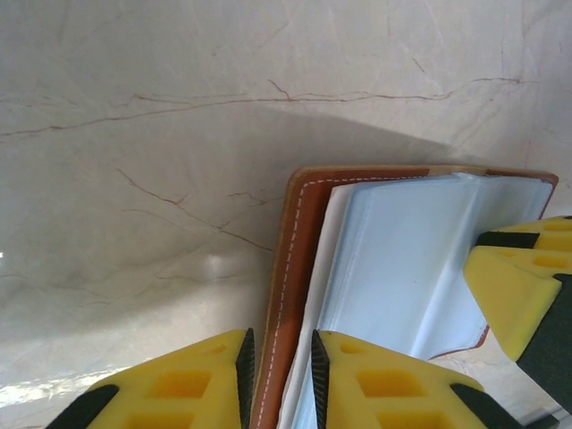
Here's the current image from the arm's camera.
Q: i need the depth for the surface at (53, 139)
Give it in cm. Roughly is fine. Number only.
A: 7
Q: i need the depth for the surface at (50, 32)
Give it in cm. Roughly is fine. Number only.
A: 6
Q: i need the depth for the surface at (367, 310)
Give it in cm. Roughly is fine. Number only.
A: 13
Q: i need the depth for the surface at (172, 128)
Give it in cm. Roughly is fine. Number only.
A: 8
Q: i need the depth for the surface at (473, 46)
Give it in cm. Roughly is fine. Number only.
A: 11
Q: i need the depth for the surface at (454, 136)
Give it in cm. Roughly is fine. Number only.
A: 13
